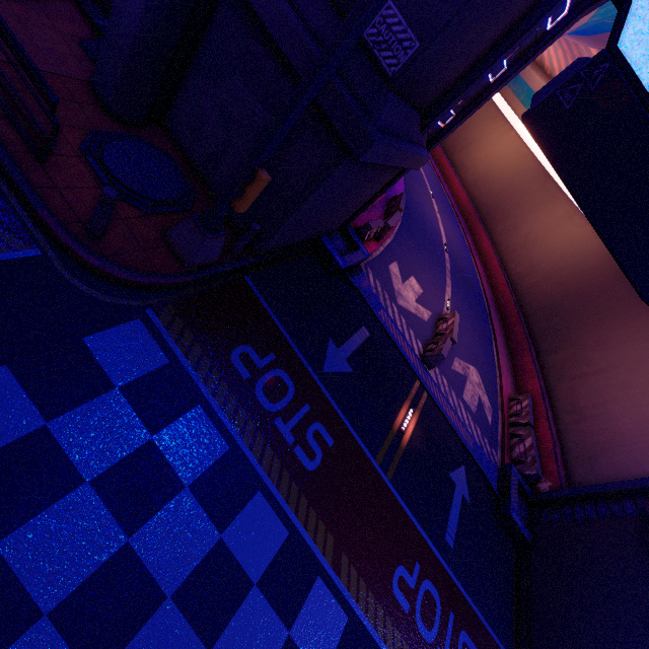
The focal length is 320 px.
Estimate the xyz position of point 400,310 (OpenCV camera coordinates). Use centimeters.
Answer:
(303, -55, 1302)

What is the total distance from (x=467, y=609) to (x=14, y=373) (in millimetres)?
10393

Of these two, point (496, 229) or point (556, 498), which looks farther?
point (496, 229)

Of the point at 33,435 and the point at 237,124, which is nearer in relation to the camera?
the point at 33,435

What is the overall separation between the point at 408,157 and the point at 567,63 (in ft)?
92.2

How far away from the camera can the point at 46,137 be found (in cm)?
521

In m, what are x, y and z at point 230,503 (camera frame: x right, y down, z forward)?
(-1.52, 2.89, 5.25)

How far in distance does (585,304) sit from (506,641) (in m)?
19.1

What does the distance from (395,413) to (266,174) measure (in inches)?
285

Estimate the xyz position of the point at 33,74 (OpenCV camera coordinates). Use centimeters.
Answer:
(-423, -364, 473)

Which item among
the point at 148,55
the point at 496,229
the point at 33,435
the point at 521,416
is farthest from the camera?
the point at 496,229

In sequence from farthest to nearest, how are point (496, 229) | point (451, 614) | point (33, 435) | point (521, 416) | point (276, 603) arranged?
1. point (496, 229)
2. point (521, 416)
3. point (451, 614)
4. point (276, 603)
5. point (33, 435)

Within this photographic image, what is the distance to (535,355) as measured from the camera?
2019cm

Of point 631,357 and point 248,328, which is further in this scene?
point 631,357

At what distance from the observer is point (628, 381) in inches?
590

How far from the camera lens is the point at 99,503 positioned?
4160mm

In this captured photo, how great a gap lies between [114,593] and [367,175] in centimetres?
876

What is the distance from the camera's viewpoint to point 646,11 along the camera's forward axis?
289 cm

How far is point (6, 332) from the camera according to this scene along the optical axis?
4312mm

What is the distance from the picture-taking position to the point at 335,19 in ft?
19.0

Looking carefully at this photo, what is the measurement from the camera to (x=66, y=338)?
4746 millimetres

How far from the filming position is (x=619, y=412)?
46.3 ft

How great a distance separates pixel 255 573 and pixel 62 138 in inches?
325
